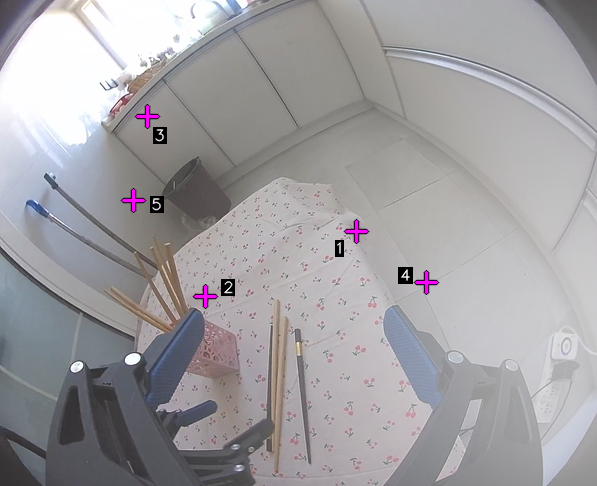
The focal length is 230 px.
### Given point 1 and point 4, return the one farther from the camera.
point 4

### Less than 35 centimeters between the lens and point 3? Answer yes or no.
No

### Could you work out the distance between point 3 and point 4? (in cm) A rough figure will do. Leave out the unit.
134

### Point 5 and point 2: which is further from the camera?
point 5

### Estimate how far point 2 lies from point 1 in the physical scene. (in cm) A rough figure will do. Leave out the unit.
33

